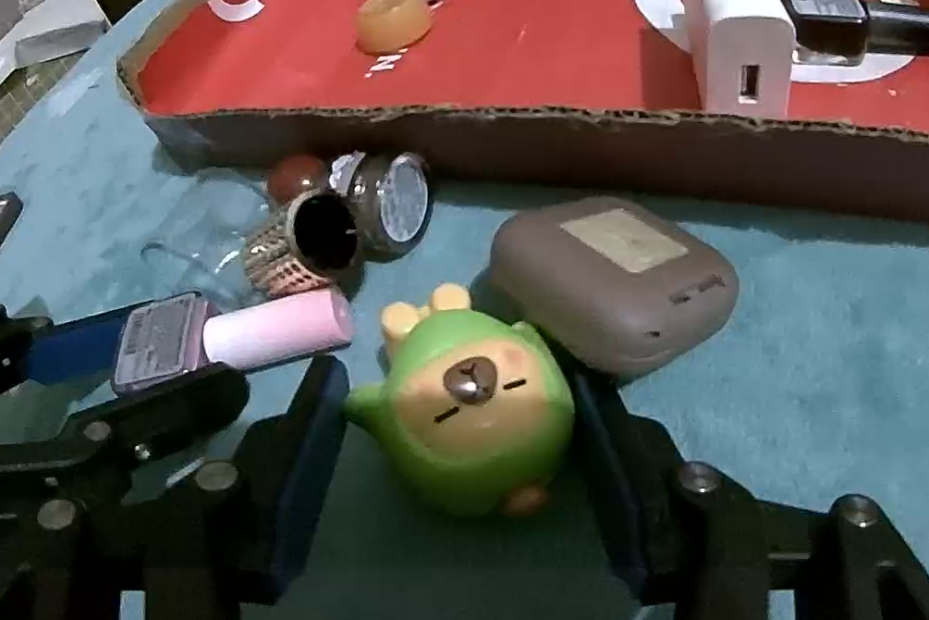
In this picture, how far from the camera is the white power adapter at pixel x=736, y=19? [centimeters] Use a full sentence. From where the picture was taken, the white power adapter at pixel x=736, y=19 is about 12.7 centimeters away.
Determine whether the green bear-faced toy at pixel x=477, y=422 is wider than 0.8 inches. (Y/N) Y.
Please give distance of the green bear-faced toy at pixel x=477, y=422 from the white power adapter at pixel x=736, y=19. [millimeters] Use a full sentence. distance from the green bear-faced toy at pixel x=477, y=422 to the white power adapter at pixel x=736, y=19 is roughly 116 millimeters
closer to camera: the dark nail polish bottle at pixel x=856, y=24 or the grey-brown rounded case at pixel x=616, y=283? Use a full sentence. Of the dark nail polish bottle at pixel x=856, y=24 and the grey-brown rounded case at pixel x=616, y=283, the camera is closer to the grey-brown rounded case.
